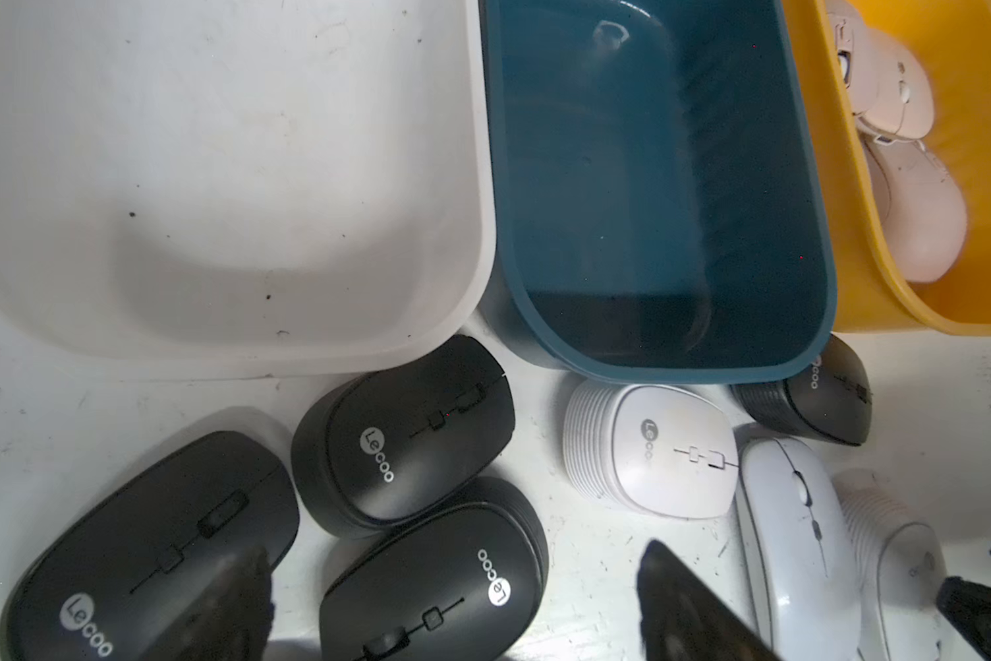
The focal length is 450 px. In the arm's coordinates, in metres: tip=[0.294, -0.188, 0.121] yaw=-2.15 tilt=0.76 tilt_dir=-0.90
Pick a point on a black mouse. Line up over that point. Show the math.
Black mouse: at (432, 608)
Going straight down, the gripper lands at: (392, 504)
Gap right in the picture ≈ 0.016 m
Gap up in the picture ≈ -0.035 m
Picture right, in the arm's axes = (cos(yaw), sin(yaw)) = (cos(-2.15), sin(-2.15)) = (-0.547, -0.837)
Picture up, in the arm's axes = (-sin(yaw), cos(yaw)) = (0.837, -0.547)
Move = gap right · picture right + gap up · picture up = 0.016 · (-0.547, -0.837) + (-0.035) · (0.837, -0.547) = (-0.038, 0.006) m
New position = tip + move = (0.294, -0.188) + (-0.038, 0.006) = (0.256, -0.182) m
Distance to move = √((-0.038)² + 0.006²) = 0.038 m
Lined up before moving (within 0.02 m)? 0.038 ≥ 0.02, so no
